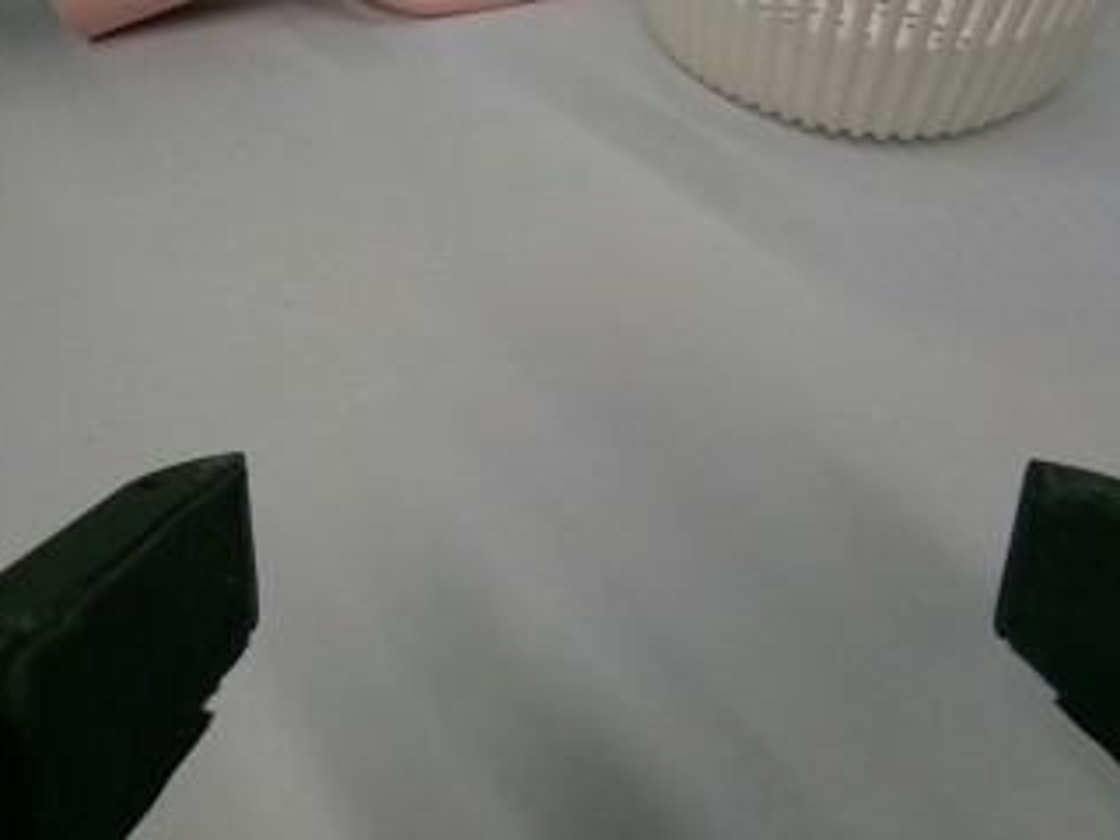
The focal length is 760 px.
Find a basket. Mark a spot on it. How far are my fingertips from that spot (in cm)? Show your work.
Where the fingertips would meet: at (607, 478), depth ≈ 11.2 cm
Basket: at (876, 61), depth ≈ 20.5 cm
Ahead = object depth − fingertip depth = 20.5 − 11.2 = 9.3 cm
Right of the fingertips ≈ 8.1 cm
Down from the fingertips ≈ -10.6 cm
Distance = √(ahead² + right² + down²) = √(9.3² + 8.1² + (-10.6)²) = 16.3 cm
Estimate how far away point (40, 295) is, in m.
0.219
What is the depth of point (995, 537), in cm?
15.7
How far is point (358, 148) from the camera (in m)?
0.247
